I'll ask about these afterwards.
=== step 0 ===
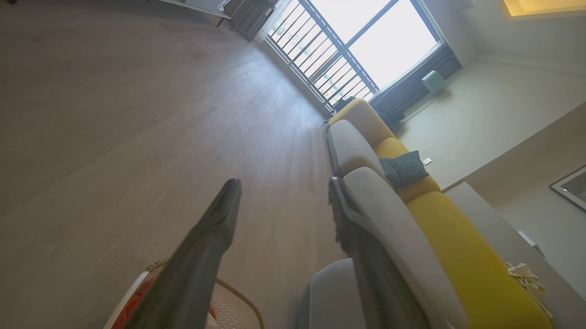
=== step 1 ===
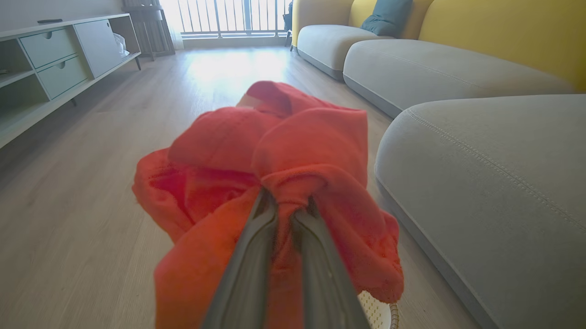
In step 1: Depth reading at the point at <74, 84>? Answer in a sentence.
I'd estimate 4.0 ft.
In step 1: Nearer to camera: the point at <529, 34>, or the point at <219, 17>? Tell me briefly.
The point at <529, 34>.
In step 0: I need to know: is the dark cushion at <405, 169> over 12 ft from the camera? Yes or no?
No.
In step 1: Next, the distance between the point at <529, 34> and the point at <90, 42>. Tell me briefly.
7.9 ft or so.
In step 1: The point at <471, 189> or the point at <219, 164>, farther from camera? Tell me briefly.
the point at <471, 189>
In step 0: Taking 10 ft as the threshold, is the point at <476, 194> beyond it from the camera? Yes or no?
No.
